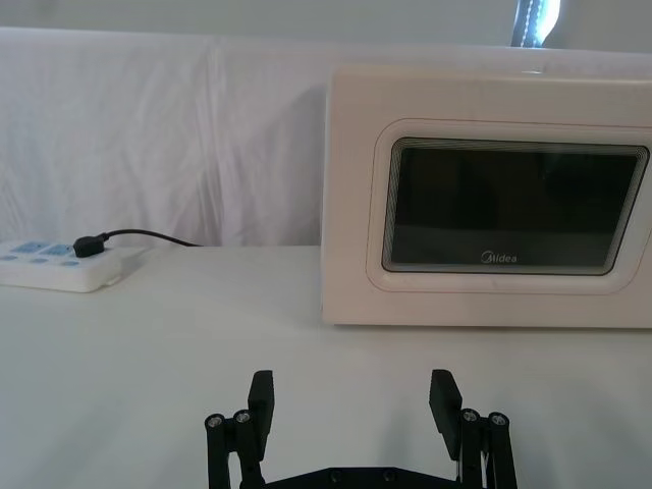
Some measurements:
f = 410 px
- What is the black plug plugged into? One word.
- Strip
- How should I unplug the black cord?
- Grip the plug, not the cord.
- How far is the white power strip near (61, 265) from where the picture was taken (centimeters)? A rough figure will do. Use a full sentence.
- The white power strip near (61, 265) appears at a camera distance of 47 cm.
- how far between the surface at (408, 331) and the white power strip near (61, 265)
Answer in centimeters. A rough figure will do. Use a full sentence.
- The Euclidean distance from the surface at (408, 331) to the white power strip near (61, 265) measures 41 cm.
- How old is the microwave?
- The photo can't show how old it is.
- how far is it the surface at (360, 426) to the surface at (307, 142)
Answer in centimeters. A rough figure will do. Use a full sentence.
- Between the surface at (360, 426) and the surface at (307, 142), the distance is 46 cm.
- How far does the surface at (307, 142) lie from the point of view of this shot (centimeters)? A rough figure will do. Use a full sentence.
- The camera is separated from the surface at (307, 142) by 64 cm.
